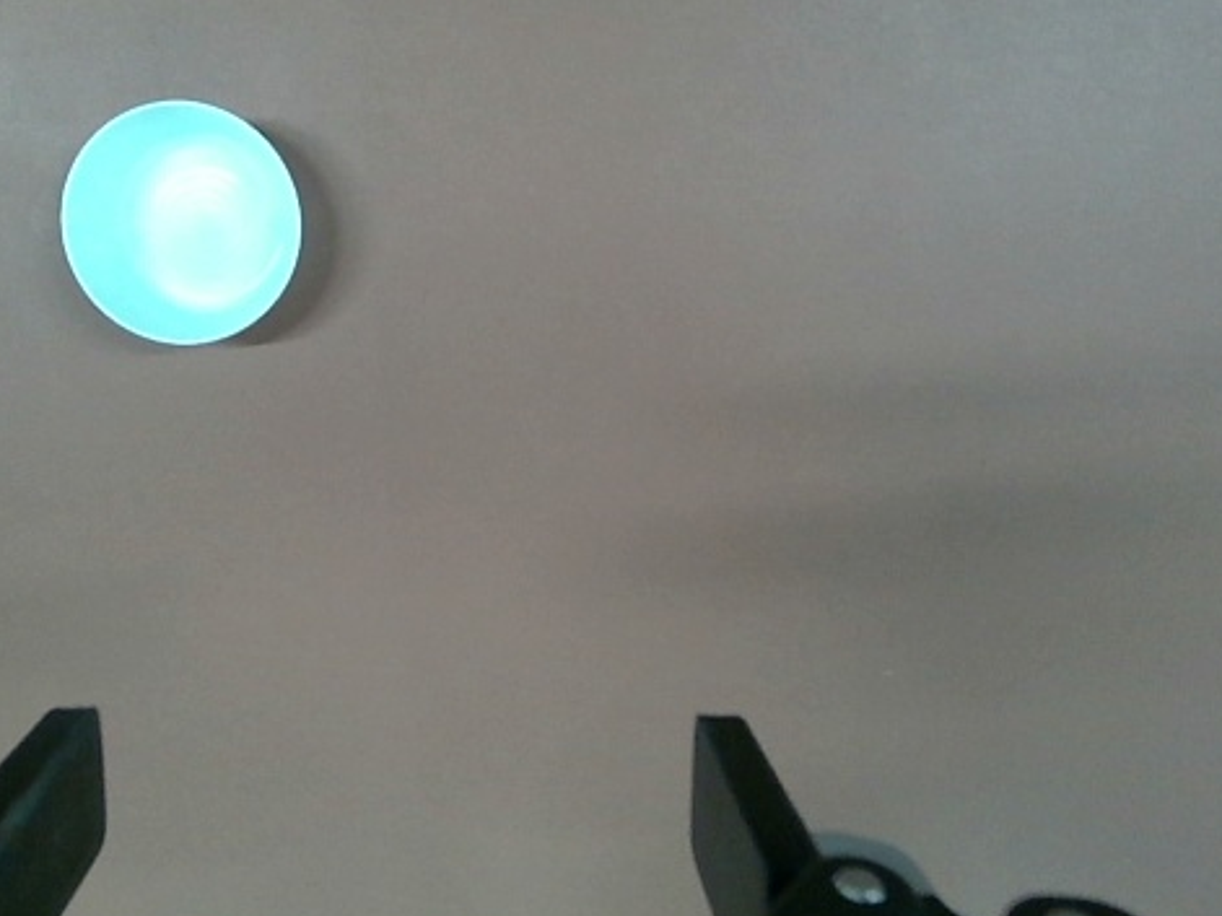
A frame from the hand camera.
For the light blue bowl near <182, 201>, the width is 12.0 centimeters.
